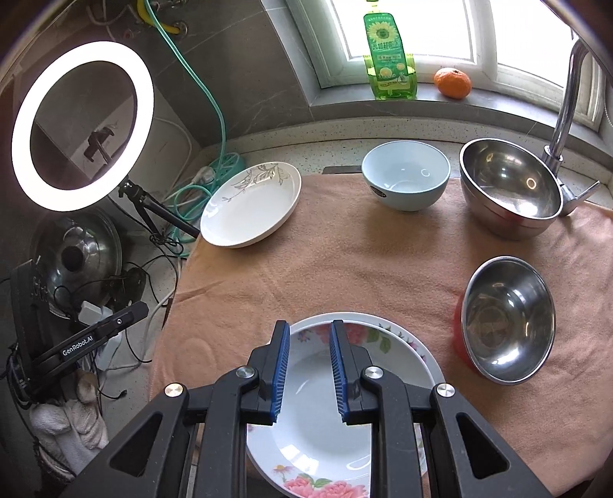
The depth of the spot at pixel column 127, row 311 is 18.1 cm.
The actual distance between the spot at pixel column 468, row 202 and the spot at pixel column 127, row 311 is close to 38.3 cm.
Along the optical axis, the spot at pixel column 366, row 199 lies beyond the spot at pixel column 355, row 358 by 22.2 cm.
Comparing the spot at pixel column 202, row 366 and the spot at pixel column 468, row 202, the smaller distance from the camera belongs to the spot at pixel column 468, row 202.
From the look of it, the spot at pixel column 420, row 269 is 23.6 cm from the camera.
